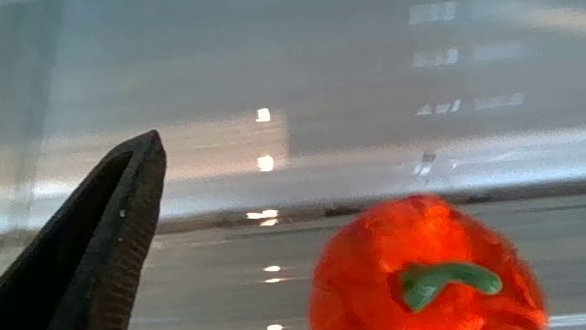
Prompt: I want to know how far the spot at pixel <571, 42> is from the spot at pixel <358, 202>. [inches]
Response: That's roughly 5.0 inches.

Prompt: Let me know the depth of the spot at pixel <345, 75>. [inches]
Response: The depth is 11.6 inches.

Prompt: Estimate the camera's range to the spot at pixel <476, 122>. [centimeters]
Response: Estimated at 28.7 centimeters.

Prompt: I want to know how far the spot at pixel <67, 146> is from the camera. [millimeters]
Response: 313 millimeters, roughly.

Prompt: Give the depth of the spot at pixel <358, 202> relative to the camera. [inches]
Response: Maybe 12.4 inches.

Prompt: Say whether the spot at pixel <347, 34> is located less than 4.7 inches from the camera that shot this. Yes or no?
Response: No

